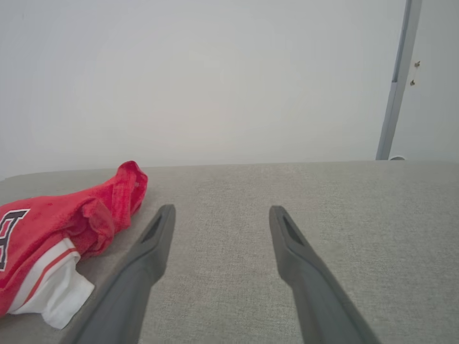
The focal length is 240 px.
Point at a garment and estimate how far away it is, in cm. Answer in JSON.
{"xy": [8, 247], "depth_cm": 21.3}
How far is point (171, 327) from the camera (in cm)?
19.5
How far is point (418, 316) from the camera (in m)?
0.176
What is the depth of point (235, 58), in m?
0.504
